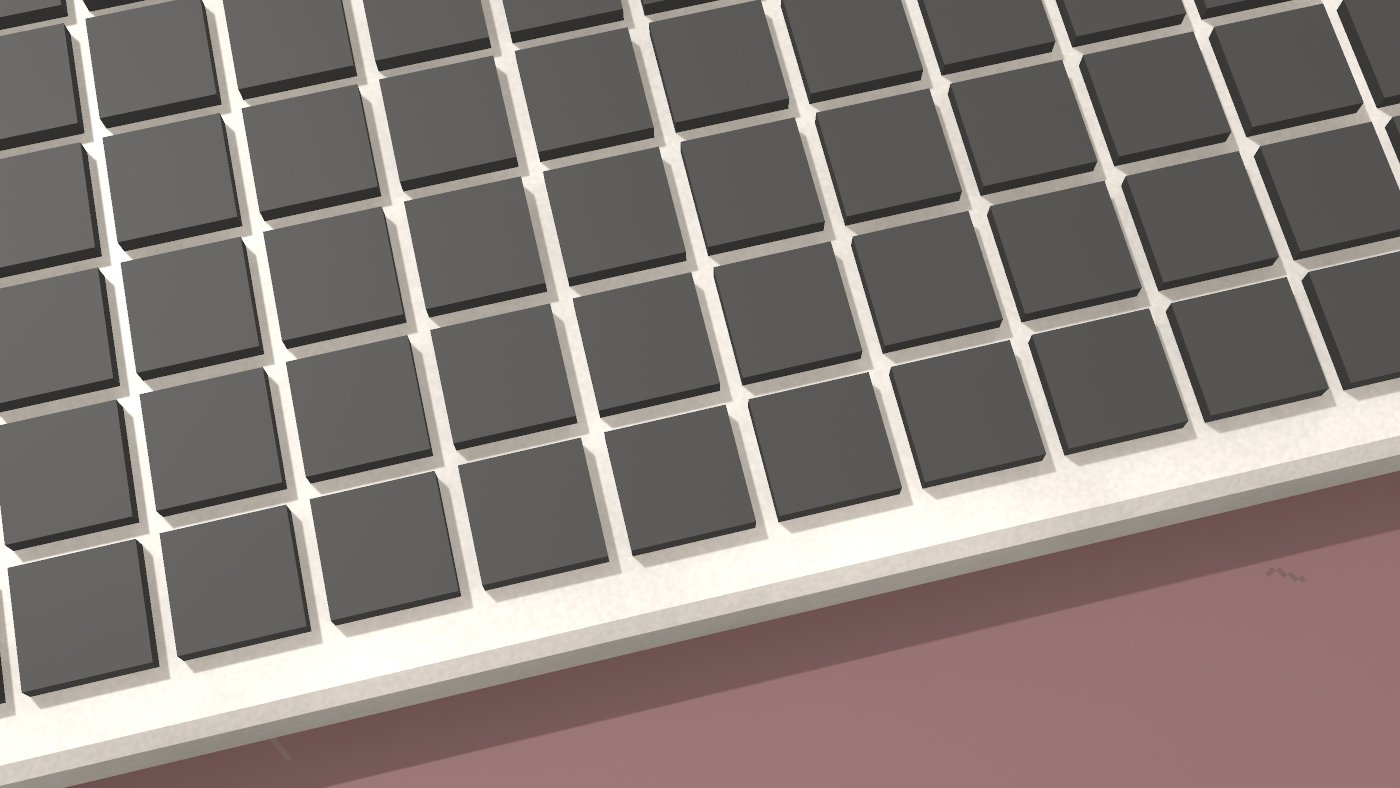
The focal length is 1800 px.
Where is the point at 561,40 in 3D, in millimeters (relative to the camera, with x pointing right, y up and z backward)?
(-19, 50, -253)

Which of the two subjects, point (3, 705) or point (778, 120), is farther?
point (778, 120)

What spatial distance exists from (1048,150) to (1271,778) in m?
0.09

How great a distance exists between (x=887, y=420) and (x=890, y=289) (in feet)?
0.06

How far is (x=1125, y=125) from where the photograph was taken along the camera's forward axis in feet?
0.80

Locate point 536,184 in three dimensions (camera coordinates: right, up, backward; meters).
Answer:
(-0.022, 0.028, -0.245)

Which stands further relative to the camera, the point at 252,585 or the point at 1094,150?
the point at 1094,150

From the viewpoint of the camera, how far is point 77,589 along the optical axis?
0.22 m

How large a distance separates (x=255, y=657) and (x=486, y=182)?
0.230 feet

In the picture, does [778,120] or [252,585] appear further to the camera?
[778,120]

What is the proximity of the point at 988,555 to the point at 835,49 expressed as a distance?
7.3 cm

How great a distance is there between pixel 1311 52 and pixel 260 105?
144 mm

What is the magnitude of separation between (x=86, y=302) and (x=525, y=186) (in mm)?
60

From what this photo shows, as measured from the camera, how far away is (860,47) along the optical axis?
0.25m

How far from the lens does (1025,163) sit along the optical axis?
0.24 m

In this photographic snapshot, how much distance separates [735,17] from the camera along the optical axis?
0.25 metres

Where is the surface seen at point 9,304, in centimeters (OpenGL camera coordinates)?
(-9.0, 1.2, -23.6)

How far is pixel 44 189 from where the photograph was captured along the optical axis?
0.24 metres

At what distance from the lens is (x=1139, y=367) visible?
0.764 feet

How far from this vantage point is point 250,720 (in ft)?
0.73

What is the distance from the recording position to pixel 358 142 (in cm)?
24.4
